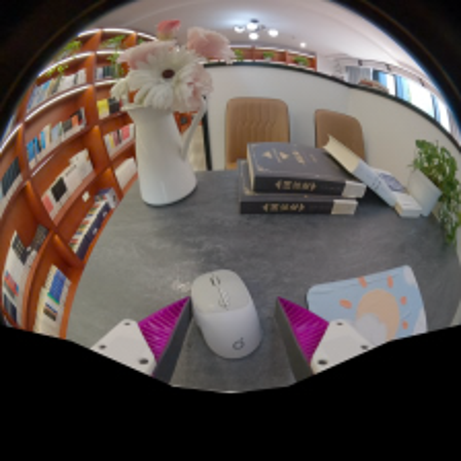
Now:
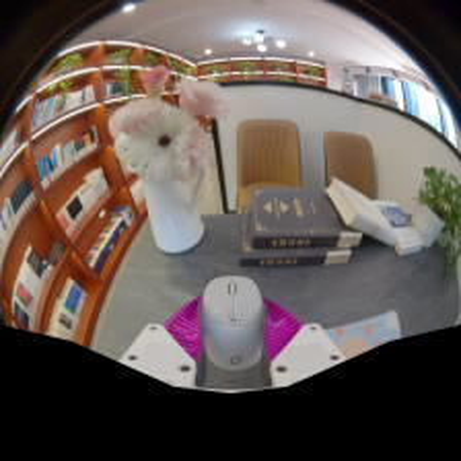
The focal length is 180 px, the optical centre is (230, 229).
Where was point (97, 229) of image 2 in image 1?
[81, 213]
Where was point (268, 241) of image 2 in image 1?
[272, 183]
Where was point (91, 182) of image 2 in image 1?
[76, 163]
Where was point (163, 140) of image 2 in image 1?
[167, 73]
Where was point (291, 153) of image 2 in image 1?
[280, 130]
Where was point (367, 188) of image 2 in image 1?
hidden
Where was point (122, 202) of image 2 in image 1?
[106, 185]
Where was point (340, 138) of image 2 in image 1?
[331, 116]
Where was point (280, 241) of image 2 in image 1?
[285, 184]
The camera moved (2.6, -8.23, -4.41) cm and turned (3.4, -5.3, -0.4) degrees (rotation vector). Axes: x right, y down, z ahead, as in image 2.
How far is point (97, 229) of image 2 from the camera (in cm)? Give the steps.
In image 1: (81, 213)
Lens distortion: too large to triangulate
Depth by eye ≈ 139.1 cm
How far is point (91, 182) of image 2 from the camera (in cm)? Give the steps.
In image 1: (76, 163)
Lens distortion: too large to triangulate
Depth by eye ≈ 116.1 cm
